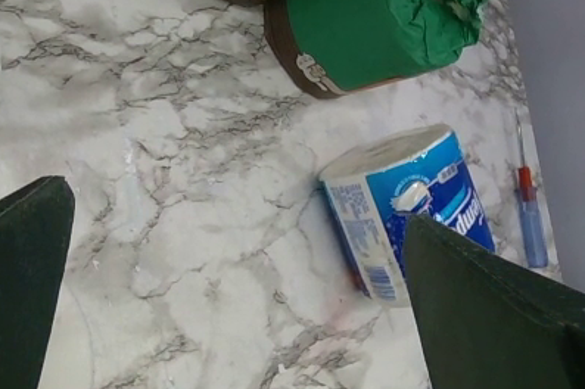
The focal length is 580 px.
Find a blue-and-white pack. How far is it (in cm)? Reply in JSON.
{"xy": [401, 177], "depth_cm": 40.5}
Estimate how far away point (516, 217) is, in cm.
68.8
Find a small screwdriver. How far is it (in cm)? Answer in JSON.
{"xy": [532, 223], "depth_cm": 68.5}
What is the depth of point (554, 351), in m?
0.073
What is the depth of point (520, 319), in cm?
8.2
